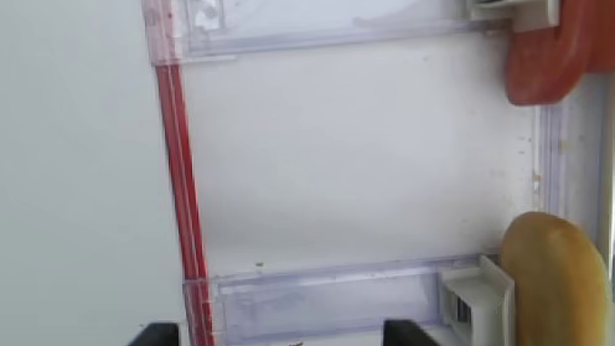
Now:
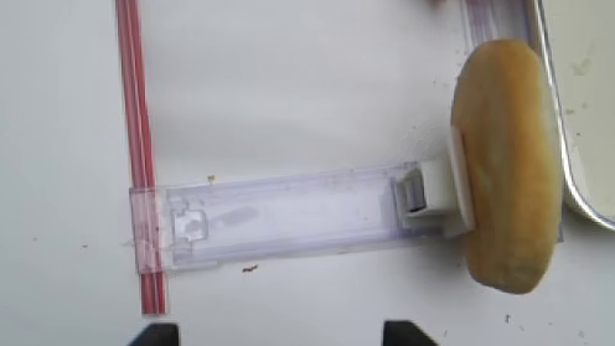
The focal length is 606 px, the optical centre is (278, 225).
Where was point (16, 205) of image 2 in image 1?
[73, 288]
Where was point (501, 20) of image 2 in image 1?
[576, 107]
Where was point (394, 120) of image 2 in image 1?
[447, 212]
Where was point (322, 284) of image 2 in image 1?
out of view
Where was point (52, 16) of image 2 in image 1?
[90, 95]
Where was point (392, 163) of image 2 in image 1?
[439, 254]
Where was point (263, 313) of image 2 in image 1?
out of view
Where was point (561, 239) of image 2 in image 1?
hidden
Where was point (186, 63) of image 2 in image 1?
[235, 150]
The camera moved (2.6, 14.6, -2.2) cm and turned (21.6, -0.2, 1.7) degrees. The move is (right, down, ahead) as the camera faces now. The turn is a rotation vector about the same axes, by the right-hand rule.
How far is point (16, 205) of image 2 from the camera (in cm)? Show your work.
Same point in image 1: (73, 288)
Lens distortion: small
With the camera's turn undone = (73, 288) rotated by (-21.6, 0.2, -1.7) degrees = (56, 548)
Parallax in y = 548 − 205 = 343 px
Pixels from centre = 548 − 225 = 323 px
Depth = (focal length × move down − pixels from centre × move ahead) ÷ parallax = (606 × 14.6 − 323 × (-2.2)) ÷ 343 = (8847.6 − (-710.6)) ÷ 343 = 9558.2 ÷ 343 = 27.9 cm
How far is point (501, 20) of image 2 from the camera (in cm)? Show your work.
Same point in image 1: (576, 107)
Lens distortion: small
With the camera's turn undone = (576, 107) rotated by (-21.6, 0.2, -1.7) degrees = (577, 329)
Parallax in y = 329 − 20 = 309 px
Pixels from centre = 329 − 225 = 104 px
Depth = (focal length × move down − pixels from centre × move ahead) ÷ parallax = (606 × 14.6 − 104 × (-2.2)) ÷ 309 = (8847.6 − (-228.8)) ÷ 309 = 9076.4 ÷ 309 = 29.4 cm
